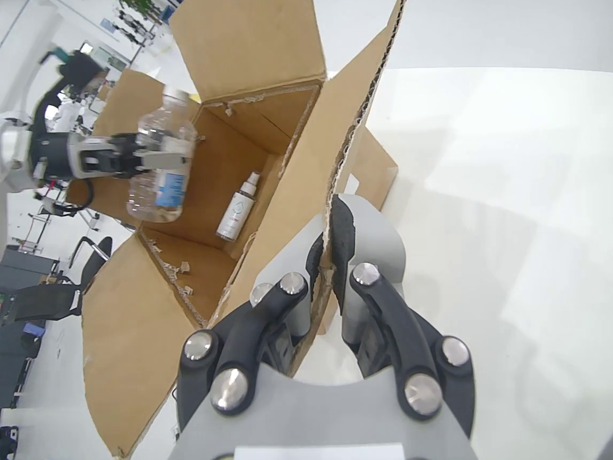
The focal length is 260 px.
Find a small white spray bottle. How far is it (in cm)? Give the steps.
Location: (238, 208)
Endpoints: (223, 239), (256, 173)
Size in the image = sqrt((256 - 223)^2 + (239 - 173)^2) = 74 px
Actual size: about 12.8 cm
Depth = focal length * actual size / size in the image = 260 * 12.8 / 74 = 45.0 cm
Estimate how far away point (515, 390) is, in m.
0.194
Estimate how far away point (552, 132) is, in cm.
23.3
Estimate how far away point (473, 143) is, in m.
0.280
